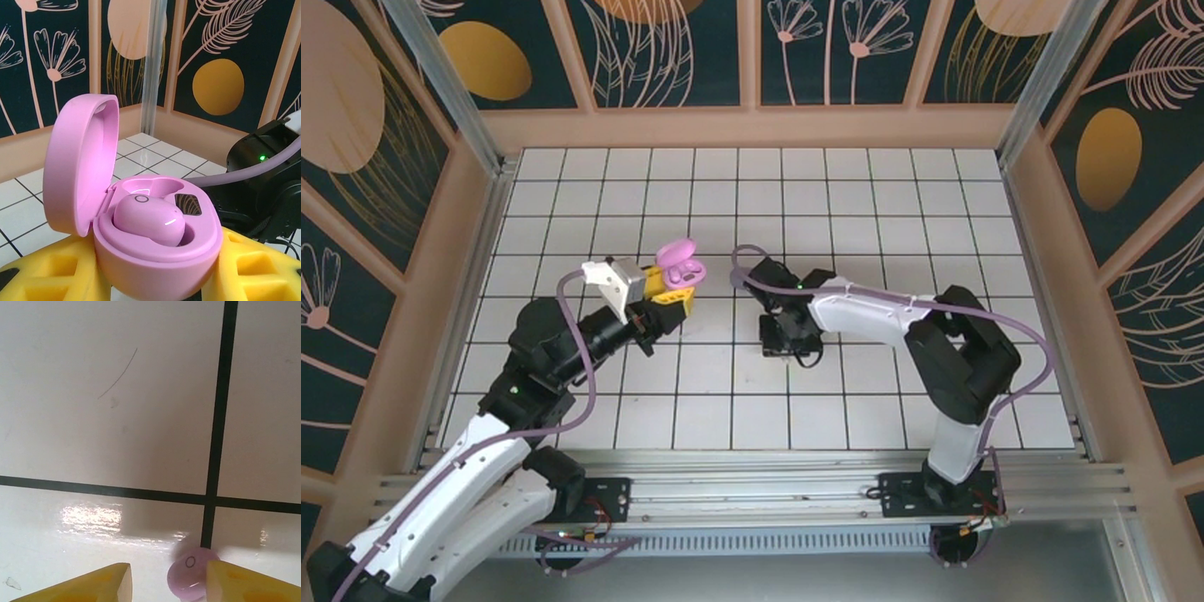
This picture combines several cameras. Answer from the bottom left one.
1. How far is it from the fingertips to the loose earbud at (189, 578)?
Approx. 0.9 cm
